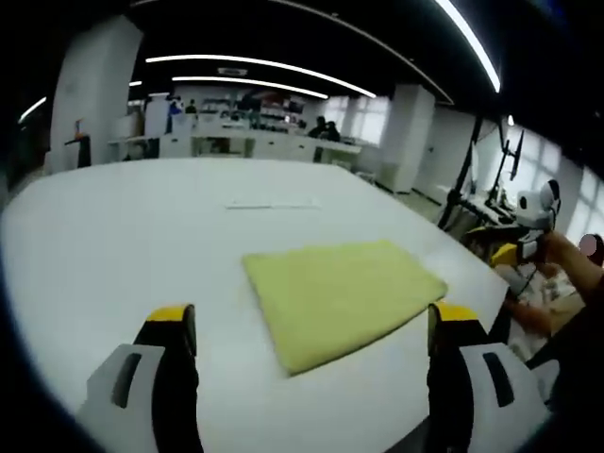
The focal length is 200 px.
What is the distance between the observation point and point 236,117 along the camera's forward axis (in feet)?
16.95

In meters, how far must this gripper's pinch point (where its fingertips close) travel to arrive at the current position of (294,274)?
0.21

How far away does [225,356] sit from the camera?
7.02 inches

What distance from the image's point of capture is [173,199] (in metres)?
0.47

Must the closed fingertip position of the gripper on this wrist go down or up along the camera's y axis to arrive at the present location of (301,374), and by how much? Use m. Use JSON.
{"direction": "down", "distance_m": 0.124}

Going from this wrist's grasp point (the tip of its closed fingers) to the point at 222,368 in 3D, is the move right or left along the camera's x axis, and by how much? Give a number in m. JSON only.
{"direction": "left", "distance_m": 0.096}

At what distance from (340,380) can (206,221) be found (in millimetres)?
408

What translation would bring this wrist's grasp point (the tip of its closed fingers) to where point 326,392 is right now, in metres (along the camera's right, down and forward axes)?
(0.020, 0.140, 0.039)

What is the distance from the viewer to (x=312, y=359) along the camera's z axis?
0.20 meters

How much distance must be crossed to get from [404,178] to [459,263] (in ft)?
13.87

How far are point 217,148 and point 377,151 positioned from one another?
3789 millimetres

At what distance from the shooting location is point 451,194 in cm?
77.2

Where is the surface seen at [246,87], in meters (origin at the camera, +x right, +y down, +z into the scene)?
(-2.012, -4.246, 5.081)

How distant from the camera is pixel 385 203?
0.80 meters

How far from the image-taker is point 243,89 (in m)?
5.08

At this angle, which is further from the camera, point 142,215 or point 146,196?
point 146,196

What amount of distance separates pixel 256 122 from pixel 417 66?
178.15 inches

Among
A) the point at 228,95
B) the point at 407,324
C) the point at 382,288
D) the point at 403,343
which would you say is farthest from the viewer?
the point at 228,95

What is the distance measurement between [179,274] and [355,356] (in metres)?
0.29

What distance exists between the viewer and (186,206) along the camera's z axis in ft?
1.49

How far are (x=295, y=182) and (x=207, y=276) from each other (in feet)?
1.89

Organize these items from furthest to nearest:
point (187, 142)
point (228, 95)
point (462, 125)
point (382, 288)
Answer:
point (228, 95) → point (462, 125) → point (187, 142) → point (382, 288)

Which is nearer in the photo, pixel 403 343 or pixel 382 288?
pixel 403 343

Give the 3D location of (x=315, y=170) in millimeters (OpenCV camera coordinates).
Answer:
(29, -276, 1058)

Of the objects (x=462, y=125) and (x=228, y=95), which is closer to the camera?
(x=462, y=125)

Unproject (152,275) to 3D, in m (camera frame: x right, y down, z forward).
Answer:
(-0.256, 0.087, 0.241)

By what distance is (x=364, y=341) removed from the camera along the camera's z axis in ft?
0.77
